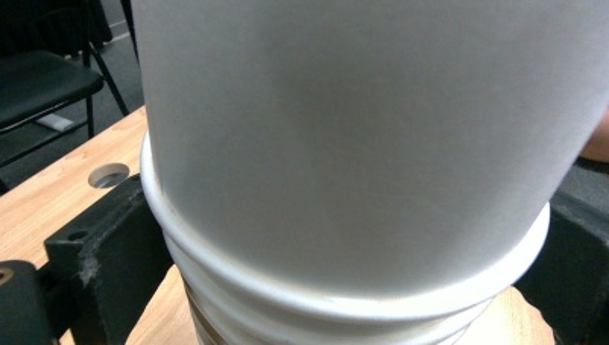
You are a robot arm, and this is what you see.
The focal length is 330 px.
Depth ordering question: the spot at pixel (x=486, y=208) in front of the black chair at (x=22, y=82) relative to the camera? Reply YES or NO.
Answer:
YES
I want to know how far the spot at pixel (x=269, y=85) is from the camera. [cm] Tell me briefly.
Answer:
The depth at the spot at pixel (x=269, y=85) is 3.9 cm.
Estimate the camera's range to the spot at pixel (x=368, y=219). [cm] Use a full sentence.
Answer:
The spot at pixel (x=368, y=219) lies at roughly 4.6 cm from the camera.
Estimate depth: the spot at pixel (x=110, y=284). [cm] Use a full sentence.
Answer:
From where the picture was taken, the spot at pixel (x=110, y=284) is about 6.6 cm away.
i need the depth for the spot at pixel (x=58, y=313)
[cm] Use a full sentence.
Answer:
The camera sees the spot at pixel (x=58, y=313) at a depth of 6.1 cm.
